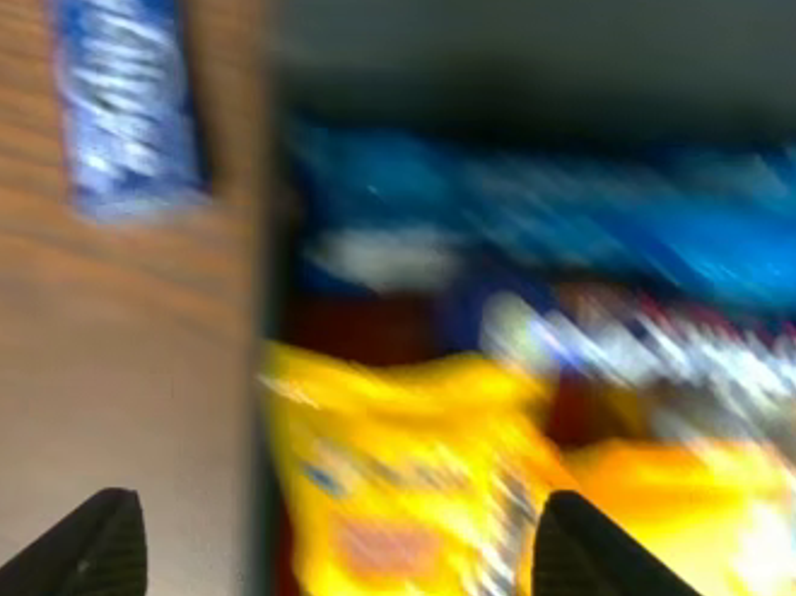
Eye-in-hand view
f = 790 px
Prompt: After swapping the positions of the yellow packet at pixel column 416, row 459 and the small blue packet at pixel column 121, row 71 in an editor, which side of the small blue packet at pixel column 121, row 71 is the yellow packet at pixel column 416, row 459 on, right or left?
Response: Left.

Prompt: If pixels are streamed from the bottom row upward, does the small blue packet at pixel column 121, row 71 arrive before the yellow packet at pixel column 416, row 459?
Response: No.

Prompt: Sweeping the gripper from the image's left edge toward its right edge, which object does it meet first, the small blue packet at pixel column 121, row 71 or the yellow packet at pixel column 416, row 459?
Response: The small blue packet.

